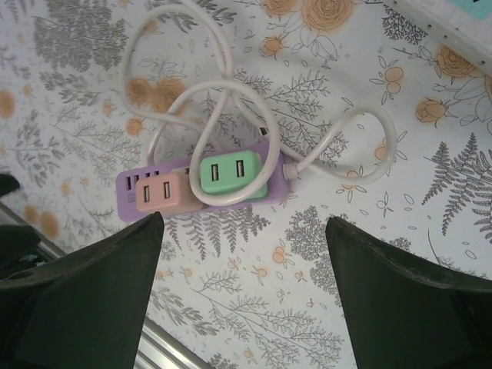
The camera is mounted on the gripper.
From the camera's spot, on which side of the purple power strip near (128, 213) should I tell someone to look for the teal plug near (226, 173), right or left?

right

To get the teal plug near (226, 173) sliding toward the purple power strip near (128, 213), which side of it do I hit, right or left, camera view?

right

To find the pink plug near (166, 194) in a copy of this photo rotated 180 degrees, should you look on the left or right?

right

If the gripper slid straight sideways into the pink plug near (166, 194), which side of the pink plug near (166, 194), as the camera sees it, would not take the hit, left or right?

left

